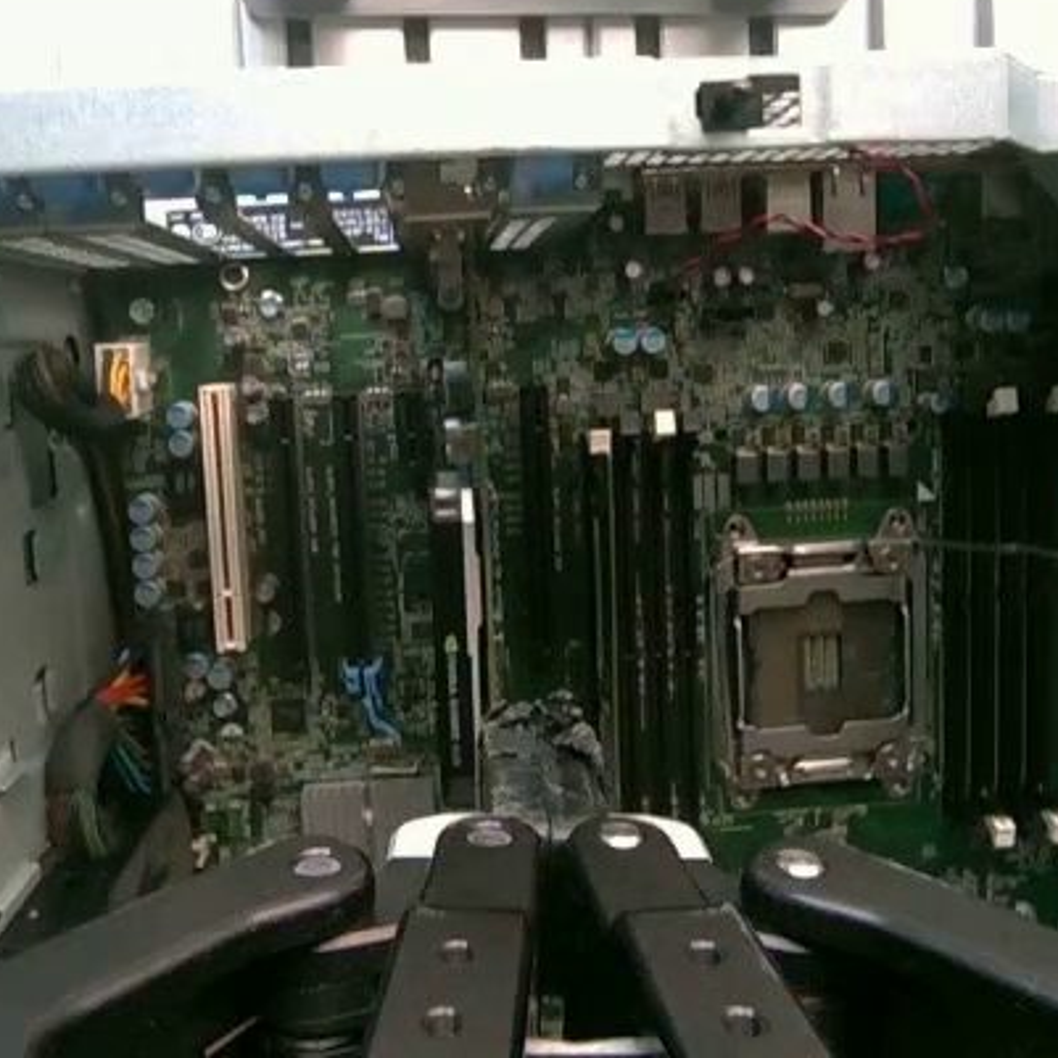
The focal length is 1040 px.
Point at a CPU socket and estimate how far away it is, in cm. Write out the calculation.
Location: (824, 623)
Edges: (817, 545), (836, 779)
Size in pixels = √((836 − 817)² + (779 − 545)²) = 235 px
Physical size ≈ 8.2 cm
Depth = focal length × physical size ÷ size in pixels = 1040 × 8.2 ÷ 235 = 36.3 cm
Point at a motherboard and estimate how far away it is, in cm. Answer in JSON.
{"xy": [655, 502], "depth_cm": 34.6}
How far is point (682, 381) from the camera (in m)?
0.346
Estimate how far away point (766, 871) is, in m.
0.101
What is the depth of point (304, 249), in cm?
32.1
